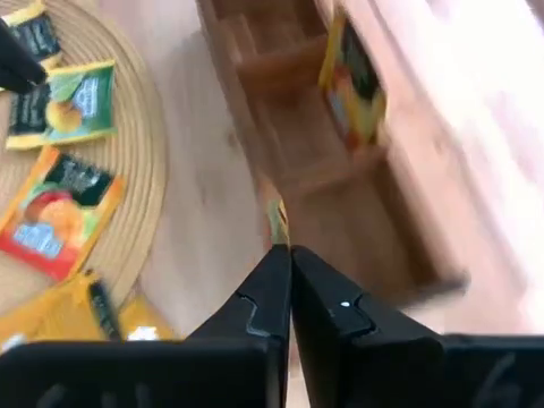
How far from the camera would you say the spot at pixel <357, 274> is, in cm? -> The distance from the camera to the spot at pixel <357, 274> is 22.6 cm.
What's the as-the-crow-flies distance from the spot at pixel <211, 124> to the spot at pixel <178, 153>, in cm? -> Measured point to point, the spot at pixel <211, 124> and the spot at pixel <178, 153> are 3.2 cm apart.
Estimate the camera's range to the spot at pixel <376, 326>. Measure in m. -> Seen from the camera, the spot at pixel <376, 326> lies at a depth of 0.064 m.
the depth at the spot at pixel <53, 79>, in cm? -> The depth of the spot at pixel <53, 79> is 27.0 cm.
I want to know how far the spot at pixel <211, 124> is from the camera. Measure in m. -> Looking through the camera, the spot at pixel <211, 124> is about 0.264 m away.
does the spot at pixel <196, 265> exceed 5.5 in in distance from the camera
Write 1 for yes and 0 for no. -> 1
